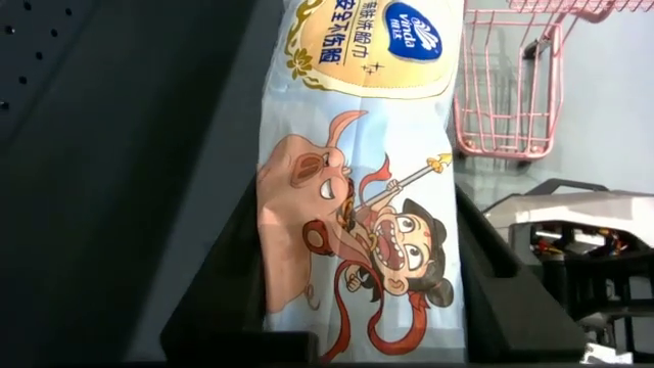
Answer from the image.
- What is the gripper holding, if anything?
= A pack with cartoon characters on it
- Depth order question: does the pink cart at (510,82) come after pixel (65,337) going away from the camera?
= yes
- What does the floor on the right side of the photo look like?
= Smooth and light grey
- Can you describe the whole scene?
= A light-coloured Vinda pack printed with a cartoon child and a bull-like character is in the middle, between dark gripper parts. A dark surface fills the left side. On the right, a pink wire cart stands on a pale floor, with some black and silver machinery below it.
